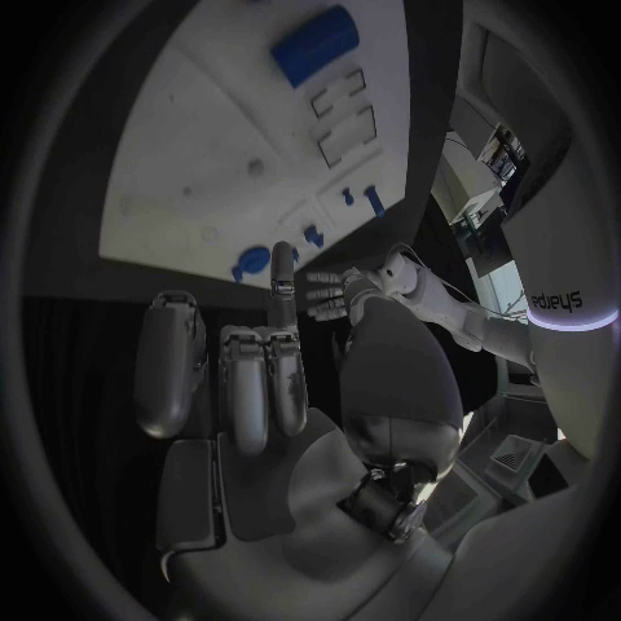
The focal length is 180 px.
Operator: The board near (220, 157) to the surface at (186, 269), how far? Tell me briefly.
Robot: Between the board near (220, 157) and the surface at (186, 269), the distance is 180 mm.
Operator: depth of the board near (220, 157)
Tell me briefly.
Robot: The board near (220, 157) has a depth from the camera of 127 mm.
Operator: How far are the surface at (256, 145) and the surface at (176, 159) from each other? Tell me briefly.
Robot: The surface at (256, 145) and the surface at (176, 159) sit about 75 mm from each other.
